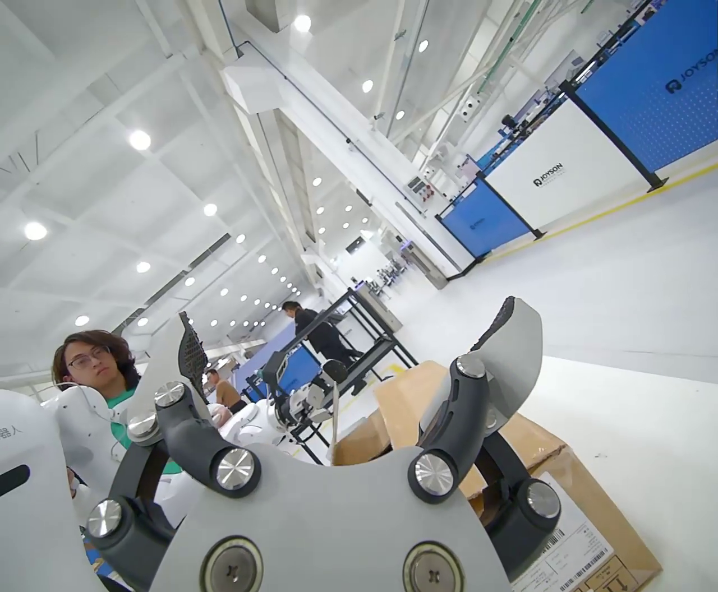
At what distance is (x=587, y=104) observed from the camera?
6.488 feet

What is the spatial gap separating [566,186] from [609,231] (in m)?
0.88

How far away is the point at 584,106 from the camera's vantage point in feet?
6.59

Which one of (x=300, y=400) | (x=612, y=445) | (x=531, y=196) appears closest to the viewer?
(x=612, y=445)

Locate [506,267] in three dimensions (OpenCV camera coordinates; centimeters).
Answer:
(202.7, -27.6, 321.0)

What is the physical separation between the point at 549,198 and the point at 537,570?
11.895 feet

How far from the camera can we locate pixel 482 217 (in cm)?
378.3

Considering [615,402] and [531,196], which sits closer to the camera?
[615,402]

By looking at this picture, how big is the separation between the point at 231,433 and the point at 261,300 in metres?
6.15

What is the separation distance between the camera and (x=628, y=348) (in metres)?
1.08

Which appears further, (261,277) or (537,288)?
(261,277)

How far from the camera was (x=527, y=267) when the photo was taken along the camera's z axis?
271.4 cm

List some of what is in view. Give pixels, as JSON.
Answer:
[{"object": "box", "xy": [539, 448]}]

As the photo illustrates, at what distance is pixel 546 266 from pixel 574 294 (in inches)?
30.25

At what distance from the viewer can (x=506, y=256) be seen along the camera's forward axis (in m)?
3.55

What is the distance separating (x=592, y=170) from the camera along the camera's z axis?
2.28m

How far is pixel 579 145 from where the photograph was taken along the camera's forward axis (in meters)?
2.23

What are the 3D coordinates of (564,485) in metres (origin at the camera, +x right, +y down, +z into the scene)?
(0.158, 0.137, 0.172)
